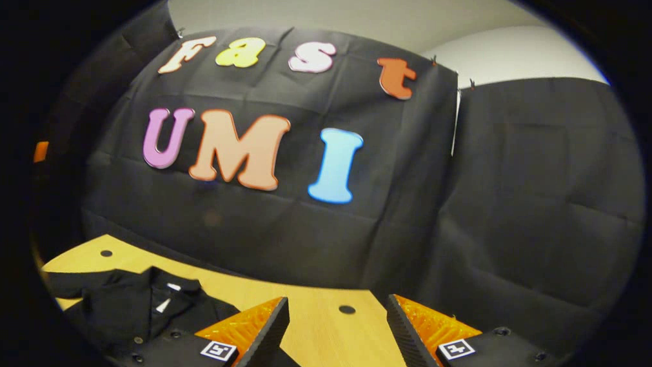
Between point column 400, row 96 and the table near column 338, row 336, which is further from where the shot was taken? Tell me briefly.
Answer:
I'd go with point column 400, row 96.
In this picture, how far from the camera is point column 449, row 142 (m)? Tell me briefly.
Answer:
Looks like 0.860 m.
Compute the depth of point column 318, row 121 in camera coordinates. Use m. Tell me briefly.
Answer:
0.811 m from the camera.
